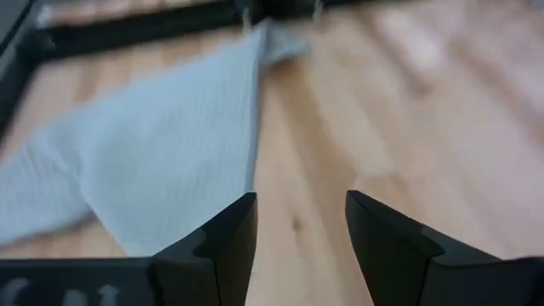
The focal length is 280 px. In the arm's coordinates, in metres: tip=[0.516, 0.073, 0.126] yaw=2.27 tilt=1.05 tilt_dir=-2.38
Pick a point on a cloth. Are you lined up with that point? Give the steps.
Cloth: pixel (142, 160)
Spot straight below the gripper: (306, 287)
Error right in the image ≈ -0.159 m
Error up in the image ≈ 0.123 m
Image right, in the arm's axes = (cos(yaw), sin(yaw)) = (cos(2.27), sin(2.27)) = (-0.644, 0.765)
Image up, in the arm's axes = (-sin(yaw), cos(yaw)) = (-0.765, -0.644)
Move = error right × image right + error up × image up = -0.159 × (-0.644, 0.765) + 0.123 × (-0.765, -0.644) = (0.008, -0.201) m
Target = tip + move = (0.516, 0.073) + (0.008, -0.201) = (0.524, -0.128) m
Length of the move = √(0.008² + (-0.201)²) = 0.201 m
Lined up (within 0.02 m)? 0.201 ≥ 0.02, so no
